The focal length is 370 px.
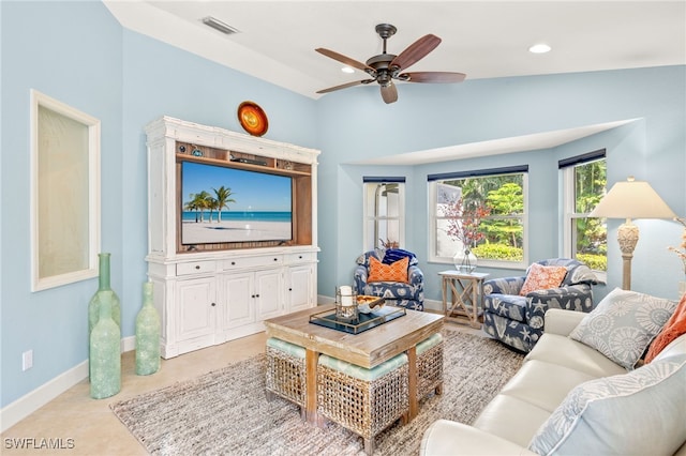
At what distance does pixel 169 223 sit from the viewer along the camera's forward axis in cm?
342

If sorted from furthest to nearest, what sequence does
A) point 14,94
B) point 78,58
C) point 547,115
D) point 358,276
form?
1. point 358,276
2. point 547,115
3. point 78,58
4. point 14,94

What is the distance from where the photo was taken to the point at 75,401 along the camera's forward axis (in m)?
2.58

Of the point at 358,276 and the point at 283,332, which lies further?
the point at 358,276

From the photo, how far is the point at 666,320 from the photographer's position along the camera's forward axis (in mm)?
2004

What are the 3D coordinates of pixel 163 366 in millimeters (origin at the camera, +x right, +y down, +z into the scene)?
(-1565, 1210, 3188)

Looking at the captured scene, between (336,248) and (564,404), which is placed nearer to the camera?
(564,404)

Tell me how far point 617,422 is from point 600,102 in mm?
3398

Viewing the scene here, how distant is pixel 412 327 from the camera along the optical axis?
7.91 ft

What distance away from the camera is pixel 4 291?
7.42 feet

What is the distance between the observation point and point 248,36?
3.39 metres

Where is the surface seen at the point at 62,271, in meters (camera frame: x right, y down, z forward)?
(-2.16, 0.33, 2.82)

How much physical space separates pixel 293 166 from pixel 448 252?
254cm

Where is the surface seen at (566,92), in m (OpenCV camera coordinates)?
(2.16, -1.31, 3.54)

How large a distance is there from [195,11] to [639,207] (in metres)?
3.98

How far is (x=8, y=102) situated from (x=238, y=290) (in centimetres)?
242

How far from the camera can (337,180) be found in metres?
5.41

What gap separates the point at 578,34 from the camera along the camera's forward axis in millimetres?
2533

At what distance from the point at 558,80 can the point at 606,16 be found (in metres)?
1.45

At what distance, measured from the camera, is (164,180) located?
3412 mm

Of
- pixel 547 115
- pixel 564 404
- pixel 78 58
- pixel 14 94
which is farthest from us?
pixel 547 115

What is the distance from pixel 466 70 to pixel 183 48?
2.97 meters
